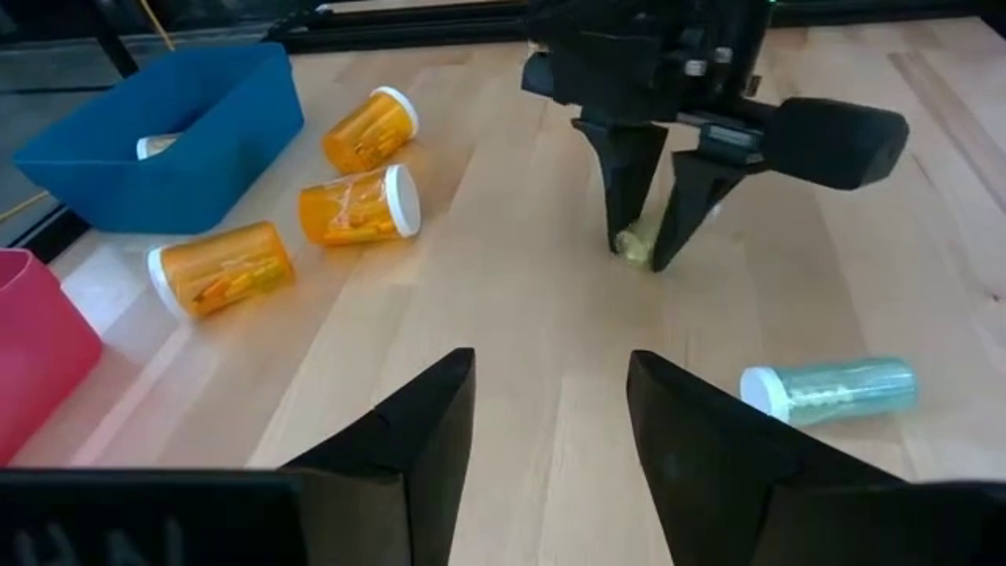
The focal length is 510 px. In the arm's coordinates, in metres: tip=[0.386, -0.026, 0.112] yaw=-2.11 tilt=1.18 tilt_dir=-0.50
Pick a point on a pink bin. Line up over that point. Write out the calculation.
Pink bin: at (51, 345)
Where the gripper would land: below the picture
Offset right in the picture: about -0.267 m
Offset up in the picture: about 0.111 m
Picture right, in the arm's axes = (cos(yaw), sin(yaw)) = (cos(-2.11), sin(-2.11)) = (-0.513, -0.858)
Picture up, in the arm's axes = (-sin(yaw), cos(yaw)) = (0.858, -0.513)
Move = offset right * picture right + offset up * picture up = -0.267 * (-0.513, -0.858) + 0.111 * (0.858, -0.513) = (0.232, 0.172) m
Target = tip + move = (0.386, -0.026) + (0.232, 0.172) = (0.618, 0.146) m
Distance to move = sqrt(0.232^2 + 0.172^2) = 0.289 m
Already lined up (within 0.02 m)? 0.289 >= 0.02, so no
